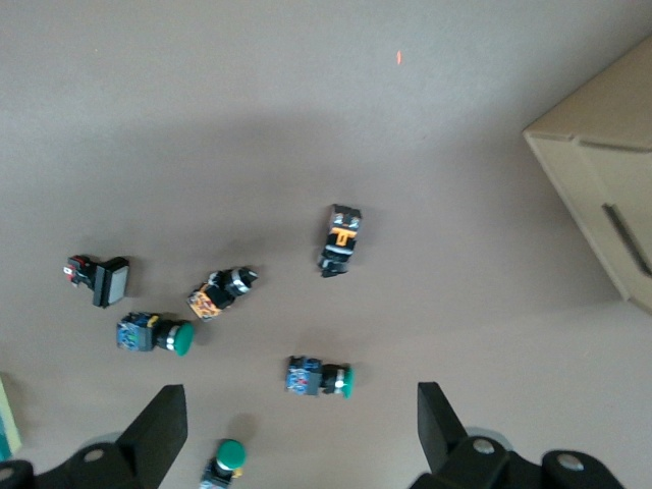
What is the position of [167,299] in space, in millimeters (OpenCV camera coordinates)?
(-189, 62, 461)

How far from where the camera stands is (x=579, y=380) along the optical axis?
496 mm

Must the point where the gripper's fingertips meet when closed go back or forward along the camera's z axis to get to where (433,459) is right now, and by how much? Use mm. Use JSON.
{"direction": "back", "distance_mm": 36}

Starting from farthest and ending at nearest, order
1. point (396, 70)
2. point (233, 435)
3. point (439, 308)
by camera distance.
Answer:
1. point (233, 435)
2. point (439, 308)
3. point (396, 70)

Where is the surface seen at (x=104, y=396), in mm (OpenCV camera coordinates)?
(-291, 196, 507)

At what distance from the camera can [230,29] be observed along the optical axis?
37.0 centimetres

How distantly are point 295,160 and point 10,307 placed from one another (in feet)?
1.263

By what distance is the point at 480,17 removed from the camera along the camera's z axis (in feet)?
1.200

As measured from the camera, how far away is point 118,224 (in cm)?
43.2

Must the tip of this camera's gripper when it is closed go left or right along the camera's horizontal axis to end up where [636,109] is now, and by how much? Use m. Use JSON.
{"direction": "right", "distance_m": 0.231}

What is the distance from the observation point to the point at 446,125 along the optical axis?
1.302ft

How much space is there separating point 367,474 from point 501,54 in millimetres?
544

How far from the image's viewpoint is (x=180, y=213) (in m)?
0.428

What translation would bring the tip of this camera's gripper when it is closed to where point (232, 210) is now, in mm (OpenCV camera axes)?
(-93, -98, 262)

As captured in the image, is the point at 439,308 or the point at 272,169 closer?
the point at 272,169

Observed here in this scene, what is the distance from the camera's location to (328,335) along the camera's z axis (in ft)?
1.561

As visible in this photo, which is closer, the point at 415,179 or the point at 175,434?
the point at 175,434

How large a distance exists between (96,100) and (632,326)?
651mm

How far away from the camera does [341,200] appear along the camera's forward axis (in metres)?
0.422

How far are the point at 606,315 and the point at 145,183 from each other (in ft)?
1.804

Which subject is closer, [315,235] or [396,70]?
[396,70]

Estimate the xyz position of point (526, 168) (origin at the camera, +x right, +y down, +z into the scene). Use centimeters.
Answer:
(20.7, -8.1, 41.1)

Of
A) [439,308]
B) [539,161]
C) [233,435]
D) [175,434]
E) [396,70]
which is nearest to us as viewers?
[175,434]

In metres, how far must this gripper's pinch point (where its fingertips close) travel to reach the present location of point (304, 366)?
0.317

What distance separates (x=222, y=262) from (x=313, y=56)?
0.776 feet

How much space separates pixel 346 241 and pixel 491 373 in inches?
10.44

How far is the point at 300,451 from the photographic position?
1.755ft
